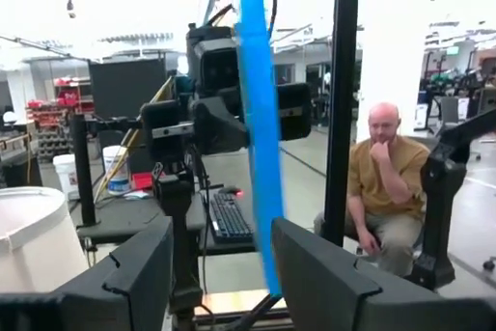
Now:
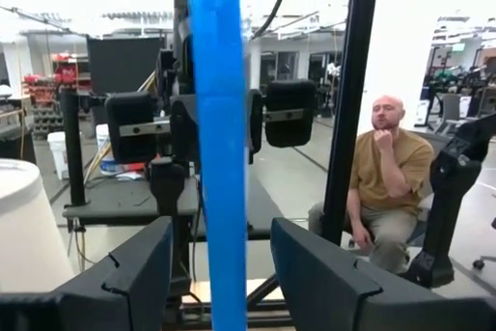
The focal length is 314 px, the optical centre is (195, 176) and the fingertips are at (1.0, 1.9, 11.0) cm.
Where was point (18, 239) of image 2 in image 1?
[52, 258]
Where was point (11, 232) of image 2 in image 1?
[46, 252]
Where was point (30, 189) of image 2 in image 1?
[59, 213]
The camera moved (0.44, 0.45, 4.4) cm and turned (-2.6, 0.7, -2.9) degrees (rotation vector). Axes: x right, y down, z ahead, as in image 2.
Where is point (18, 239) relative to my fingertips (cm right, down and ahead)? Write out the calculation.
Same point in image 1: (52, 258)
Lens distortion: small
Without the rotation = (52, 258) rotated by (2.6, -0.7, 2.9) degrees = (45, 236)
Parallax in x = 45 - 18 = 27 px
Pixels from centre = 45 - 195 = -150 px
Depth = (focal length × move right - pixels from centre × move ahead) / parallax = (314 × 0.44 - (-150) × 4.4) / 27 = (138.16 - (-660)) / 27 = 798.16 / 27 = 29.6 cm
Right of the camera ≈ -16.9 cm
Down from the camera ≈ 6.0 cm
From the fingertips = (right, down, depth) - fingertips = (-16.9, 6.0, 29.6) - (1.0, 1.9, 11.0) = (-17.9, 4.1, 18.6) cm
Would closing now pinch that exact spot? no
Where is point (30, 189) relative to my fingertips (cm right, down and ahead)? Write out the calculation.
Same point in image 1: (59, 213)
Lens distortion: small
Without the rotation = (59, 213) rotated by (2.6, -0.7, 2.9) degrees = (54, 192)
Parallax in x = 54 - 30 = 24 px
Pixels from centre = 54 - 195 = -141 px
Depth = (focal length × move right - pixels from centre × move ahead) / parallax = (314 × 0.44 - (-141) × 4.4) / 24 = (138.16 - (-620.4)) / 24 = 758.56 / 24 = 31.6 cm
Right of the camera ≈ -16.8 cm
Down from the camera ≈ 1.3 cm
From the fingertips = (right, down, depth) - fingertips = (-16.8, 1.3, 31.6) - (1.0, 1.9, 11.0) = (-17.8, -0.6, 20.6) cm
Would closing now pinch that exact spot? no
